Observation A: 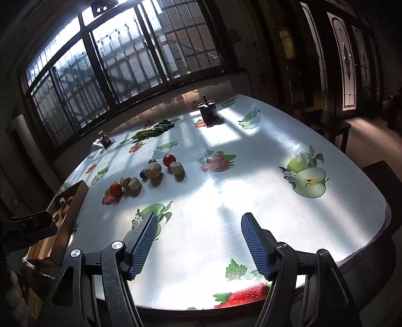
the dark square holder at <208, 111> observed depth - 0.494 meters
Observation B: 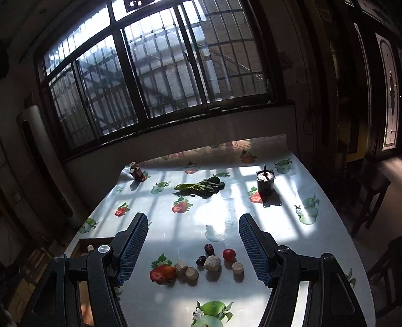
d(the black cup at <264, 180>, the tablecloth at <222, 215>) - 0.170 meters
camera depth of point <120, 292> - 0.291 meters
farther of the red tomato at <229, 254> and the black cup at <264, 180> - the black cup
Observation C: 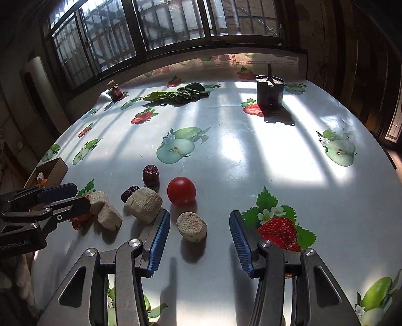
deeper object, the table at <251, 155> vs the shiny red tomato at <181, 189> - the table
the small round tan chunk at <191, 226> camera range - 0.124 meters
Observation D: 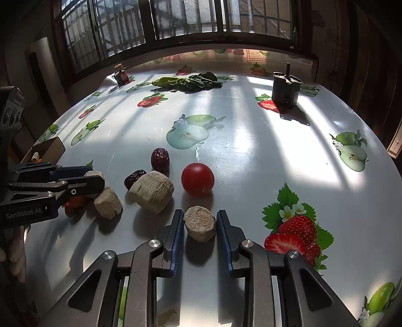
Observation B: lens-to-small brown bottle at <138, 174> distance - 0.825 meters
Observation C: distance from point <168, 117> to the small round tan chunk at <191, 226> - 0.253 meters
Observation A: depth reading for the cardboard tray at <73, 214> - 0.308 meters
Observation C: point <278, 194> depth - 0.151 meters
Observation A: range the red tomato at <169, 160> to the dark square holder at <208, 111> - 0.259 meters
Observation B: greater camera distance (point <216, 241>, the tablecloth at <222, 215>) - the tablecloth at <222, 215>
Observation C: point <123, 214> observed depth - 0.171 meters
